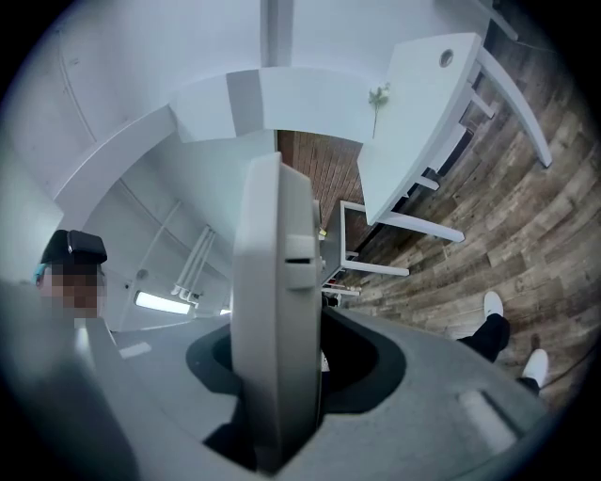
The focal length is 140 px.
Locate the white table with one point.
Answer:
(423,113)

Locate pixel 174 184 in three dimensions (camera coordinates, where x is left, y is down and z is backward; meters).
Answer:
(1.633, -0.729, -1.399)

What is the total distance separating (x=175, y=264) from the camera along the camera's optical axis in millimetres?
2034

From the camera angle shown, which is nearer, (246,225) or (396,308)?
(246,225)

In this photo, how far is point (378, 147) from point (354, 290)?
205.6cm

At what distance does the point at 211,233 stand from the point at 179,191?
3.189 feet

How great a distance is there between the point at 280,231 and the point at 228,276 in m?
4.43

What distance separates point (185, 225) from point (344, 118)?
2.57 meters

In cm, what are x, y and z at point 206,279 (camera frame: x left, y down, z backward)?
(214.1, 88.5, -282.9)

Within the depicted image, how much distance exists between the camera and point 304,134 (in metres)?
0.97

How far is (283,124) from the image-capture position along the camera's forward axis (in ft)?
2.54

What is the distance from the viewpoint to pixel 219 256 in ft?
10.65

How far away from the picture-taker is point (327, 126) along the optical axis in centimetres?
75.0

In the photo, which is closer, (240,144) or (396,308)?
(240,144)

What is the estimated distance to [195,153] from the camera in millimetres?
1047

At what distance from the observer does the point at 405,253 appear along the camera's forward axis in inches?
48.57

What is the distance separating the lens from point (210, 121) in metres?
0.64

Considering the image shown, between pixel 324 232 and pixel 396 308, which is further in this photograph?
pixel 324 232
